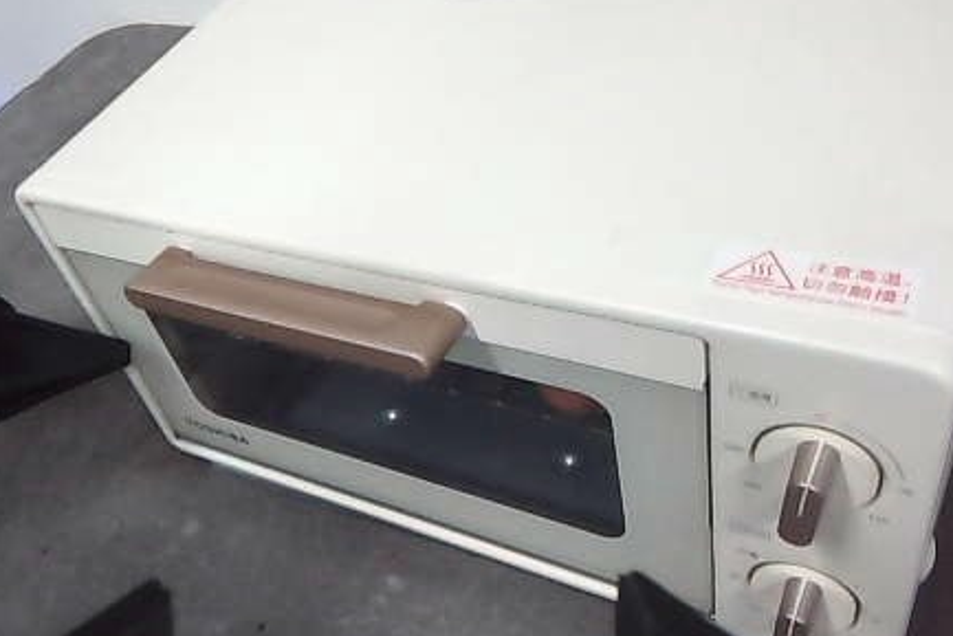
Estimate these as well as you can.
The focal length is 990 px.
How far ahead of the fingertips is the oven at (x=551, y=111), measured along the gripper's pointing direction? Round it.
28 centimetres.
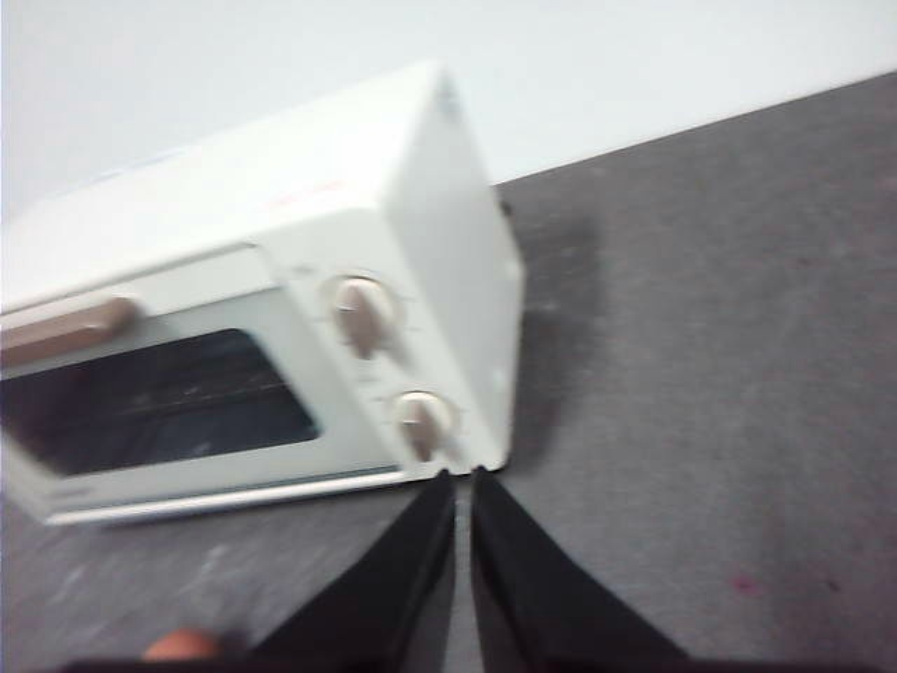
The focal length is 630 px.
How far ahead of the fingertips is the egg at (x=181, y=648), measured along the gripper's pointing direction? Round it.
15 centimetres.
